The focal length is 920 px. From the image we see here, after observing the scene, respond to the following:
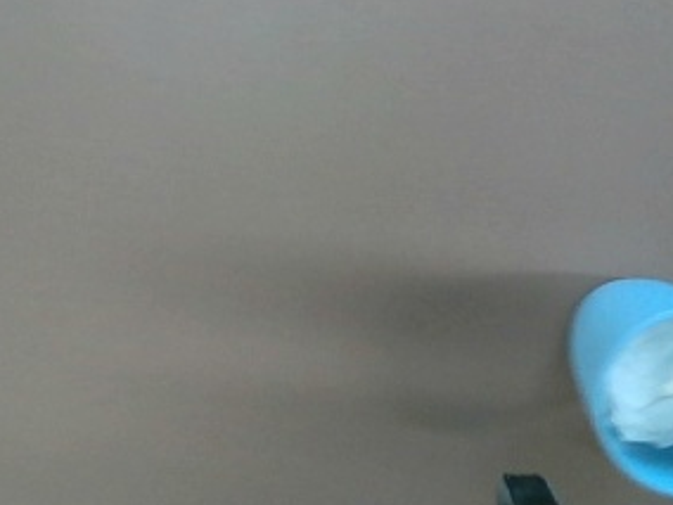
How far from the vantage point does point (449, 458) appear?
498 mm

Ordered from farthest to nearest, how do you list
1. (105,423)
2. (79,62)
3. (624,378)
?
(105,423)
(79,62)
(624,378)

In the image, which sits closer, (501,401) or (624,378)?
(624,378)

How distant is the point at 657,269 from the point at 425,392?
0.133 m

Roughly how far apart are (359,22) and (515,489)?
1.118 ft

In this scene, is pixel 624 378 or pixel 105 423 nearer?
pixel 624 378

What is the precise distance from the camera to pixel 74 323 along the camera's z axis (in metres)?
0.490

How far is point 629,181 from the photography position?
1.526 feet

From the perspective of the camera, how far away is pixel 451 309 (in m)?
0.482

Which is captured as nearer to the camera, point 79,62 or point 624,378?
point 624,378

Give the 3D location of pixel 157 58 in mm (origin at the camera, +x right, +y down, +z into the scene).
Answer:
(-92, -100, 460)

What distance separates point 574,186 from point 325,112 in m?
0.130

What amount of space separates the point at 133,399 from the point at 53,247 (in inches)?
3.61

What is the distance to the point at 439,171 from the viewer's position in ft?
1.533

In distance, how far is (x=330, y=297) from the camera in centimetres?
48.2

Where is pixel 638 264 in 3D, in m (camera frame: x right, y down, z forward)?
(0.151, 0.005, 0.473)

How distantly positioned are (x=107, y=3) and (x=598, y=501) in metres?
0.361

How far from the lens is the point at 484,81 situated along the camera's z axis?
0.457 meters

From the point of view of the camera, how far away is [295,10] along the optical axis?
0.453m

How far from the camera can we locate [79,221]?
479 millimetres

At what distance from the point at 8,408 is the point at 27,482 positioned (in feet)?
0.139

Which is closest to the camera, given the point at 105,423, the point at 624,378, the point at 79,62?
the point at 624,378

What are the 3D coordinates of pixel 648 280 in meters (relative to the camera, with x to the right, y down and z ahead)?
(0.148, 0.012, 0.450)
